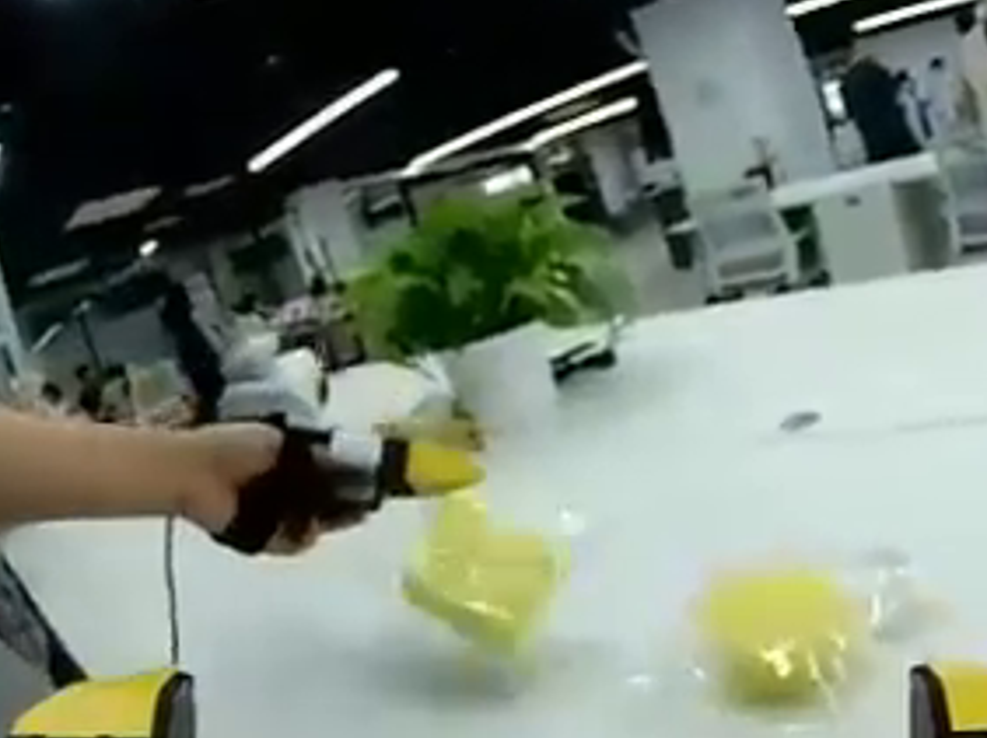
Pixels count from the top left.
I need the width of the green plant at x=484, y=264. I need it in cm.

The real width of the green plant at x=484, y=264 is roughly 17.7 centimetres.

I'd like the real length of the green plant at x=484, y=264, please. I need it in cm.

At full length, the green plant at x=484, y=264 measures close to 36.7 centimetres.

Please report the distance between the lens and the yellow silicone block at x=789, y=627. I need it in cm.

The depth of the yellow silicone block at x=789, y=627 is 33.9 centimetres.

